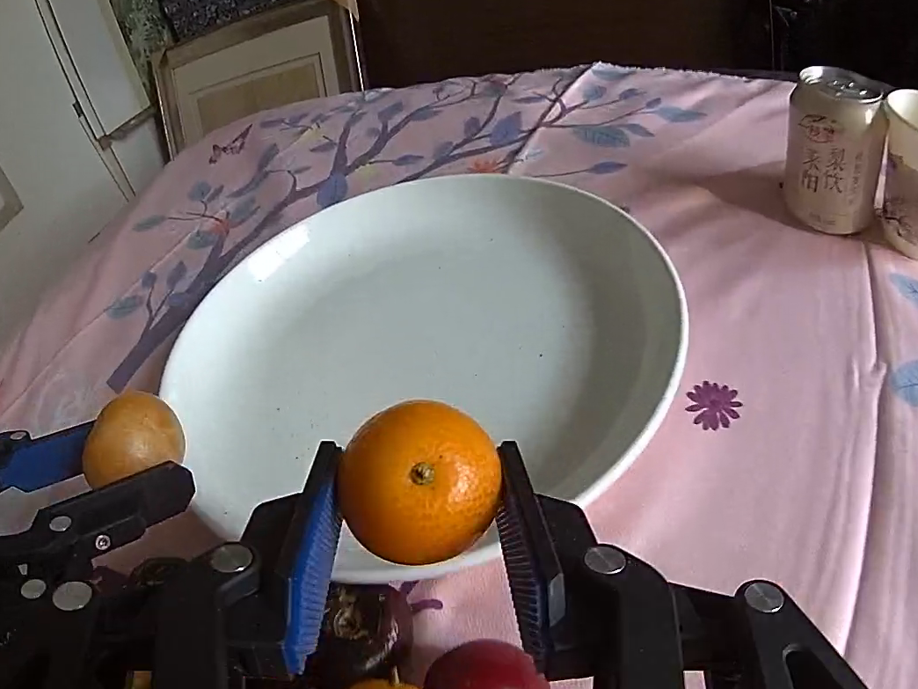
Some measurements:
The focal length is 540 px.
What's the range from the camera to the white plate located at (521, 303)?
0.278 meters.
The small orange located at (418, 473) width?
0.033 meters.
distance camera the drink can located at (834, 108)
0.212 meters.
